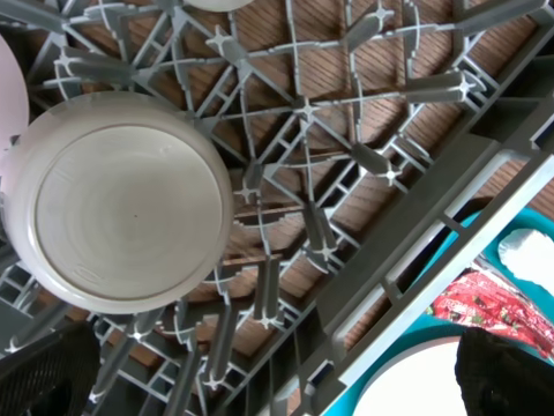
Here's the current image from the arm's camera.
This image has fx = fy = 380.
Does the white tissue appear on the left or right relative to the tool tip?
Right
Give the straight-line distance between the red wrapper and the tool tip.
26.1 centimeters
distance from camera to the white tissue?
27.0 centimeters
